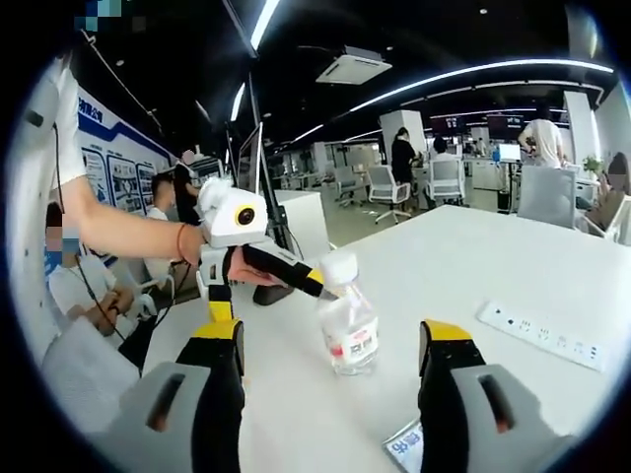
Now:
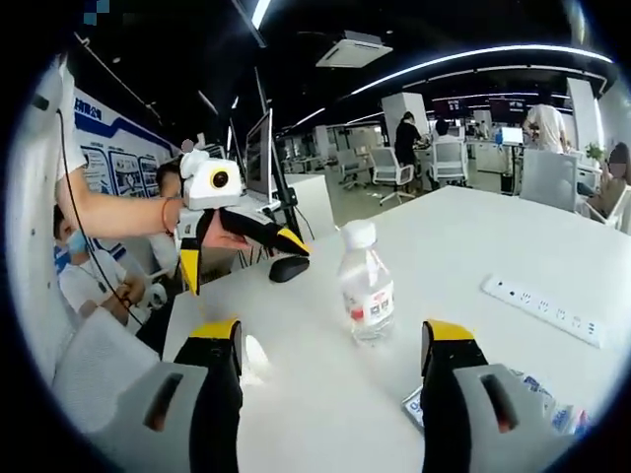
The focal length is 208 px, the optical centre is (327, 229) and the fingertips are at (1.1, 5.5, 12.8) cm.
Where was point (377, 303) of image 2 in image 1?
[358, 341]
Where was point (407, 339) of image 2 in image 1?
[393, 374]
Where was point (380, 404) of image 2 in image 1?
[360, 444]
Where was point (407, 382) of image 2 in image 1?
[389, 423]
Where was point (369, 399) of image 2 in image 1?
[347, 438]
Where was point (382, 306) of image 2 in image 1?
[363, 345]
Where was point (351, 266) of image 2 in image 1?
[331, 299]
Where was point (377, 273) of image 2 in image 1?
[357, 310]
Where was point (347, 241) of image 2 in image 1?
[324, 275]
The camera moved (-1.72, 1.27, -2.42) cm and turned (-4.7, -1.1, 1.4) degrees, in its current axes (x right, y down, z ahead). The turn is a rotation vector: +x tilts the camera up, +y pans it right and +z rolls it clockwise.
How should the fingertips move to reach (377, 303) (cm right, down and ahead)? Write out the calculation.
Same point in image 1: (358, 341)
Lens distortion: too large to triangulate
Depth by eye ≈ 20.2 cm
Right of the camera ≈ 5.1 cm
Down from the camera ≈ 7.6 cm
Offset = (right, down, depth) - fingertips = (5.1, 7.6, 20.2) - (1.1, 5.5, 12.8) = (4.0, 2.1, 7.4) cm
Would the fingertips close on that exact spot? no
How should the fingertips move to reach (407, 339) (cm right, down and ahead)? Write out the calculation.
Same point in image 1: (393, 374)
Lens distortion: too large to triangulate
Depth by eye ≈ 24.3 cm
Right of the camera ≈ 11.1 cm
Down from the camera ≈ 15.2 cm
Offset = (right, down, depth) - fingertips = (11.1, 15.2, 24.3) - (1.1, 5.5, 12.8) = (10.0, 9.7, 11.5) cm
Would the fingertips close on that exact spot? no
